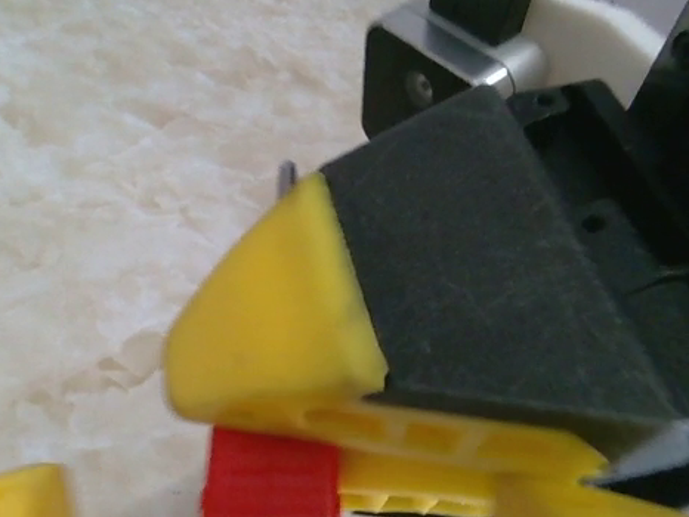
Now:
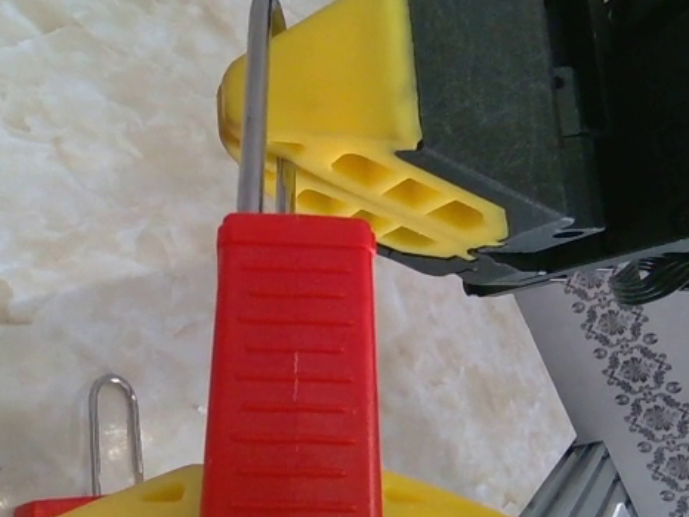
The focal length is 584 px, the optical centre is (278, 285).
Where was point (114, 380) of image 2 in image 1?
hidden
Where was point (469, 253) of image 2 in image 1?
moved
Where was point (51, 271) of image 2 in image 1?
hidden
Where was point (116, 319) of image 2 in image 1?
hidden
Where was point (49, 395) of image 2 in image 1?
hidden
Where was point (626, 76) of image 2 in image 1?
moved
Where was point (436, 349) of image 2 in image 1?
hidden
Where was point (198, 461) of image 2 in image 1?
hidden
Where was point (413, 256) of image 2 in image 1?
moved
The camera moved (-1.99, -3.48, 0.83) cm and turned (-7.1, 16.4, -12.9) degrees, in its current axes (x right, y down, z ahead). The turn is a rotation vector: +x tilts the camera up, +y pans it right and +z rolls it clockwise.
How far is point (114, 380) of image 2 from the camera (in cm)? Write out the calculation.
Same point in image 1: hidden, so can't triangulate
Depth ≈ 29.4 cm
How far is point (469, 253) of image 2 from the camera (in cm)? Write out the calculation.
Same point in image 1: it moved, so can't triangulate
Depth ≈ 13.6 cm
